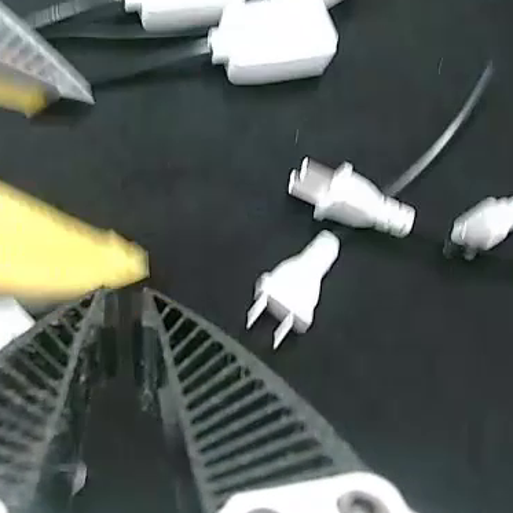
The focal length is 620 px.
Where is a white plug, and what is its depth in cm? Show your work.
Position in the image: (286, 290)
Edge pixels: (263, 275), (318, 296)
Apparent size = sqrt((318 - 263)^2 + (296 - 275)^2) = 59 px
Real size: about 2.2 cm
Distance = focal length * real size / apparent size = 620 * 2.2 / 59 = 23.1 cm
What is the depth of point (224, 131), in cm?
27.5
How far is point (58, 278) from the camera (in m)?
0.137
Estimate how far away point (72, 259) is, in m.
0.143
